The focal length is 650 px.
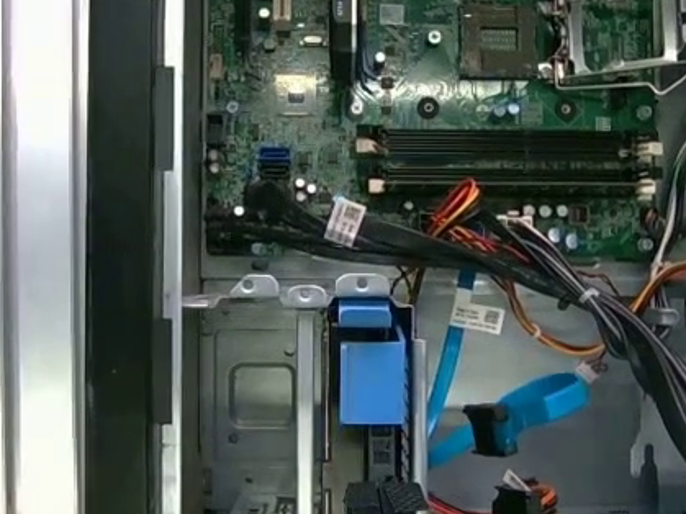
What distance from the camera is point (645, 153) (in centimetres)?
33.8

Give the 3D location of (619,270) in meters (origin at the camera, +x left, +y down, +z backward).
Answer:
(-0.152, 0.008, -0.357)

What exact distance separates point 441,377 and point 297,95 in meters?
0.165

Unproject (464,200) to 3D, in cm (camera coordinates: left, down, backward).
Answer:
(-5.3, -2.5, -28.7)

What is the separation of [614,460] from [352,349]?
234mm

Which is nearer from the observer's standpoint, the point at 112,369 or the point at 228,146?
the point at 112,369

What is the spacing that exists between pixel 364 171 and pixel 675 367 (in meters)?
0.168

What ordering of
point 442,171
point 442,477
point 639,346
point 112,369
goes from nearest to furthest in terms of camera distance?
1. point 112,369
2. point 639,346
3. point 442,171
4. point 442,477

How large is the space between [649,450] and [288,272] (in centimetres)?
20.1

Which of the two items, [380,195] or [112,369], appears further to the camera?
[380,195]

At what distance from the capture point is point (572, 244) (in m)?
0.345

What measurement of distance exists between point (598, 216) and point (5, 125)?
33.3 centimetres

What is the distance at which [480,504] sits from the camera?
0.362 m

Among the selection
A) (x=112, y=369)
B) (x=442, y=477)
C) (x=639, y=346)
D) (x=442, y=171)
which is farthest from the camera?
(x=442, y=477)

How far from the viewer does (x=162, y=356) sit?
0.194m

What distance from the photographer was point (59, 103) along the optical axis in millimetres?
366

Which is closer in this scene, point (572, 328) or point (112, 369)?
point (112, 369)

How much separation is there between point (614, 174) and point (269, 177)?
0.601 feet

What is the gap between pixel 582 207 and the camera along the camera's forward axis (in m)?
0.346

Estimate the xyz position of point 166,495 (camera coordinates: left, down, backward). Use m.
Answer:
(0.053, 0.072, -0.195)

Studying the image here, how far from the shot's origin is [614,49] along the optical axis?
0.355 metres

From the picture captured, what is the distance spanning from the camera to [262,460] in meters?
0.357

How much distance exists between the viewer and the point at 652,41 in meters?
0.354
